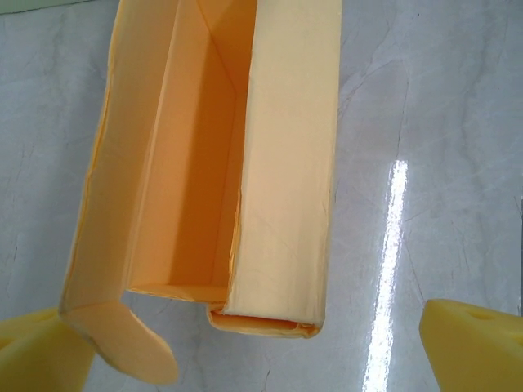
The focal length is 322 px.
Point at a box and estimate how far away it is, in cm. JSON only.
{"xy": [286, 163], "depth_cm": 11.2}
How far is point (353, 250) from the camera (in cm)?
21.5
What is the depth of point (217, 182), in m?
0.206
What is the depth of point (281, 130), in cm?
11.5
